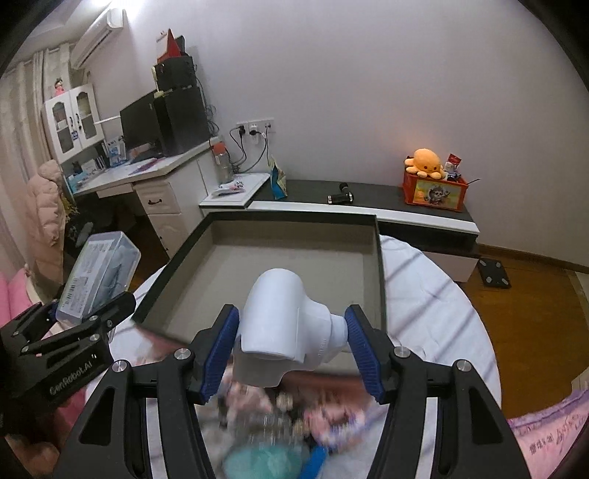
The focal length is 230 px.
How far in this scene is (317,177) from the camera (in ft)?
4.235

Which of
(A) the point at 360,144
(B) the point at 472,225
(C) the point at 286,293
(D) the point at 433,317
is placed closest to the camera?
(C) the point at 286,293

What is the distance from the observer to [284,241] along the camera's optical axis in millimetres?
374

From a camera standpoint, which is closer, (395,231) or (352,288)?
(352,288)

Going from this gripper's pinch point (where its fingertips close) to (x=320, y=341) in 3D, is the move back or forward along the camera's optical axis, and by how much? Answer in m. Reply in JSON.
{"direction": "back", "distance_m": 0.028}

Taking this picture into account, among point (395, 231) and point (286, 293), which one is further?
point (395, 231)

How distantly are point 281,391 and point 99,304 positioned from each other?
0.169 metres

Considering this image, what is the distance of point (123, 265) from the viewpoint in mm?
144

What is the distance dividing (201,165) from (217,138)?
8.95 inches

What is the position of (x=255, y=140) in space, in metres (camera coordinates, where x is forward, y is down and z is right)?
(1.227, -0.669, -0.203)

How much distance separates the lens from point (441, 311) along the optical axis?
0.235 metres

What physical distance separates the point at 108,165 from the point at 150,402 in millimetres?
2437

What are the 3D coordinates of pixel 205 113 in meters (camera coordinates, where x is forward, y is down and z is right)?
(1.112, -0.837, -0.508)

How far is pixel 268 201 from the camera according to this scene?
1150mm

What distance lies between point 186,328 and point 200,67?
4.850 feet

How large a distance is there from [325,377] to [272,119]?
1.297 m

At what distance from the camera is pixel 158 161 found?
1.053 meters

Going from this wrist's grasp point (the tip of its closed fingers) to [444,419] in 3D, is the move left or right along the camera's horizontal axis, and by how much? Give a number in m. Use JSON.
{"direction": "right", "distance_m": 0.052}

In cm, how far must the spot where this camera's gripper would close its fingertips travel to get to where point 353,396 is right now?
12.0

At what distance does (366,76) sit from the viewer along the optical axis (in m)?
0.834

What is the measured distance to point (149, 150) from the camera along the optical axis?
1.322m

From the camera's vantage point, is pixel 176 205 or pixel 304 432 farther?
pixel 176 205

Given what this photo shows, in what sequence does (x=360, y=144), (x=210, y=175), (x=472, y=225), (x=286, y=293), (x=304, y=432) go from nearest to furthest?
1. (x=286, y=293)
2. (x=304, y=432)
3. (x=472, y=225)
4. (x=360, y=144)
5. (x=210, y=175)

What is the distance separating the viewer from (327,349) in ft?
0.339

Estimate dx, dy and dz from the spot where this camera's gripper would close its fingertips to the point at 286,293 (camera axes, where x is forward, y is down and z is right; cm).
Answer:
(-2.1, -1.7, -0.3)

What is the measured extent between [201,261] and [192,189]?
92.6cm

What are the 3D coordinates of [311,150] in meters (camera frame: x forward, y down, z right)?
(1.195, -0.579, 0.125)
